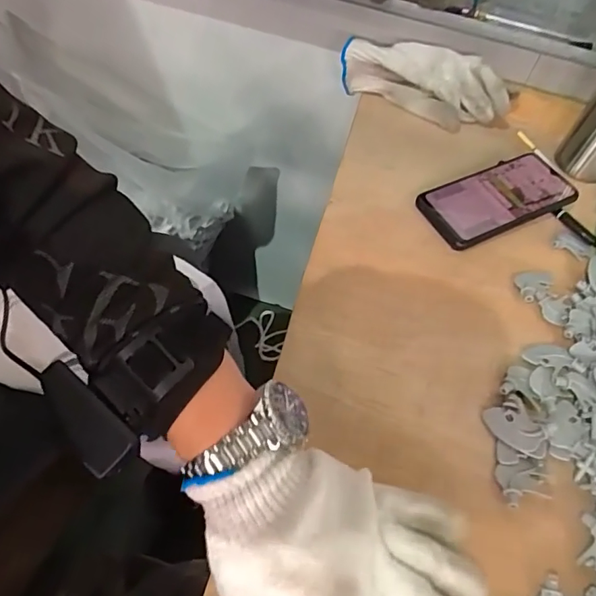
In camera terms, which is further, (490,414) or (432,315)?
(432,315)

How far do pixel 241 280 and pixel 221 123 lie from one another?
1.285 ft

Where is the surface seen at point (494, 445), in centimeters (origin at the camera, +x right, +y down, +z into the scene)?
(14.8, 11.1, 36.0)

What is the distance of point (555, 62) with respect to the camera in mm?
591

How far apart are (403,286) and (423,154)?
0.636ft

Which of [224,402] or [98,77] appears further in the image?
[98,77]

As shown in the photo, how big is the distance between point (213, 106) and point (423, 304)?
19.49 inches

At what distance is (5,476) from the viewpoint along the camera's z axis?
430mm

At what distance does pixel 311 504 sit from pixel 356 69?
512mm

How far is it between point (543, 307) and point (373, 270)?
159 millimetres

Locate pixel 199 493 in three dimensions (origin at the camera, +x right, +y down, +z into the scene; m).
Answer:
(-0.054, 0.108, 0.269)

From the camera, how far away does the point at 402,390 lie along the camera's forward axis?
0.381 metres

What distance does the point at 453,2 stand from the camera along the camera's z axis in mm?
548

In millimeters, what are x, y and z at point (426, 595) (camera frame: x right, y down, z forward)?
(75, 174, 278)

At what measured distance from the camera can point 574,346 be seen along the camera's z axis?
0.414 meters

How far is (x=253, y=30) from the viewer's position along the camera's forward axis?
649 mm

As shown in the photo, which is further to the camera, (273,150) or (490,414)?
(273,150)

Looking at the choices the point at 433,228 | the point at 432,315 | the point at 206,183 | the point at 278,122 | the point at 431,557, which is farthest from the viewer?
the point at 206,183

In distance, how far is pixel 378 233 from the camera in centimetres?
47.5

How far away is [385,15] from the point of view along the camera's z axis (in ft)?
1.892

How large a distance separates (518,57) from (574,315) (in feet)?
1.140

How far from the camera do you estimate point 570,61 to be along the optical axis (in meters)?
0.584

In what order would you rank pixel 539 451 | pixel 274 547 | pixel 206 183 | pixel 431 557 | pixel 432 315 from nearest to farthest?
pixel 274 547, pixel 431 557, pixel 539 451, pixel 432 315, pixel 206 183
